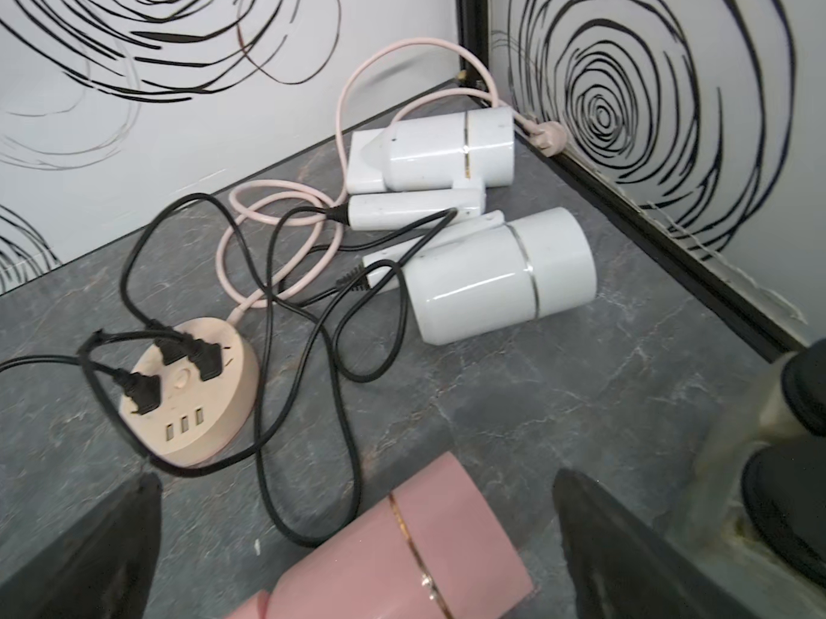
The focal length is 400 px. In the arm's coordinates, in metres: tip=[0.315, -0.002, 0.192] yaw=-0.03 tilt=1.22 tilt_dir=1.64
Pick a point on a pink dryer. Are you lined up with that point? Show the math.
Pink dryer: pixel (406, 553)
Where the gripper would land if lowered straight down: (427, 569)
Error right in the image: about -0.009 m
Error up in the image: about 0.007 m
Image right, in the arm's axes = (cos(yaw), sin(yaw)) = (cos(-0.03), sin(-0.03)) = (1.000, -0.030)
Image up, in the arm's axes = (-sin(yaw), cos(yaw)) = (0.030, 1.000)
Move = error right * image right + error up * image up = -0.009 * (1.000, -0.030) + 0.007 * (0.030, 1.000) = (-0.009, 0.007) m
Goal = tip + move = (0.315, -0.002) + (-0.009, 0.007) = (0.306, 0.005) m
Length of the move = sqrt((-0.009)^2 + 0.007^2) = 0.011 m
Lined up (within 0.02 m)? 0.011 < 0.02, so yes
